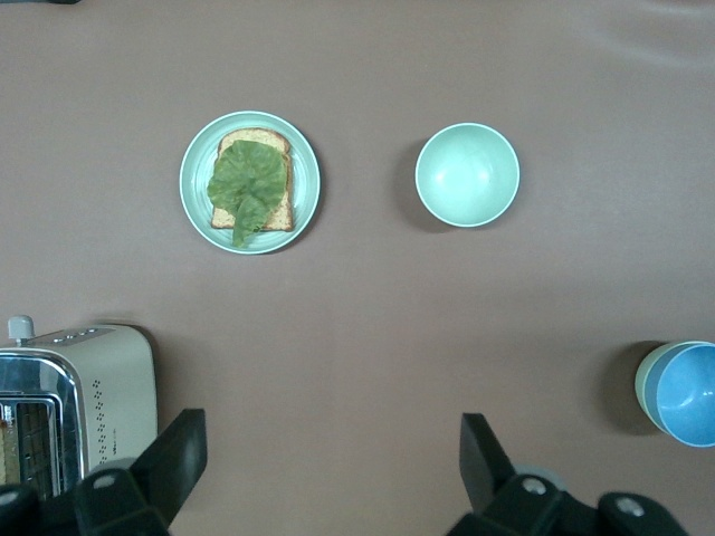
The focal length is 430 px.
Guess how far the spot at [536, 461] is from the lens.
633 mm
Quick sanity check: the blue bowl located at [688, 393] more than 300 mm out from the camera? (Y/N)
Y
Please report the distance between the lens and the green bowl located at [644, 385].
577 mm
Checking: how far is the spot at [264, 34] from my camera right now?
617 mm
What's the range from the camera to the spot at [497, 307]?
625 mm
